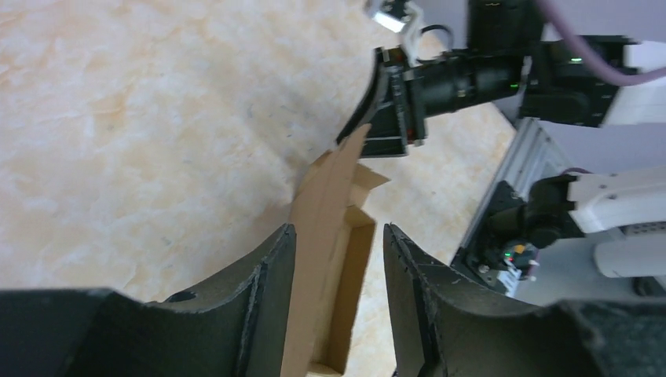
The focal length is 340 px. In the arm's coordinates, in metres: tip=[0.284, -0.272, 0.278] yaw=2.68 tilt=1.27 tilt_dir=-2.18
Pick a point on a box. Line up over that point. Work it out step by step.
Box: at (322, 359)
Spot straight below the gripper: (238, 283)
Gap right in the image ~ 0.102 m
Gap up in the image ~ -0.079 m
Image right, in the arm's axes = (cos(yaw), sin(yaw)) = (cos(2.68), sin(2.68)) = (-0.895, 0.445)
Image up, in the arm's axes = (-sin(yaw), cos(yaw)) = (-0.445, -0.895)
Move = gap right * image right + gap up * image up = 0.102 * (-0.895, 0.445) + (-0.079) * (-0.445, -0.895) = (-0.056, 0.116) m
Target = tip + move = (0.284, -0.272) + (-0.056, 0.116) = (0.228, -0.156) m
Distance to move = sqrt((-0.056)**2 + 0.116**2) = 0.129 m
Lined up already (within 0.02 m)? 0.129 >= 0.02, so no
